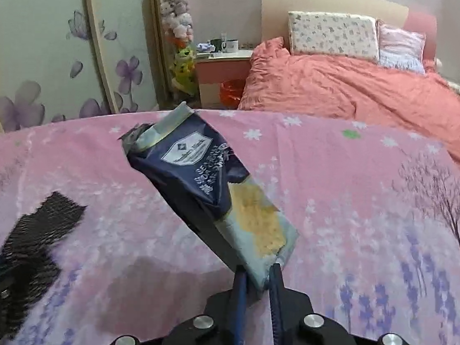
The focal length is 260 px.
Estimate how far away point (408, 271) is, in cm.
15.4
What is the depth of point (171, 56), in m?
1.678
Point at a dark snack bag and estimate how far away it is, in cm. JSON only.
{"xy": [187, 160], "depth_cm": 10.2}
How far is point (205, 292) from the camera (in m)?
0.146
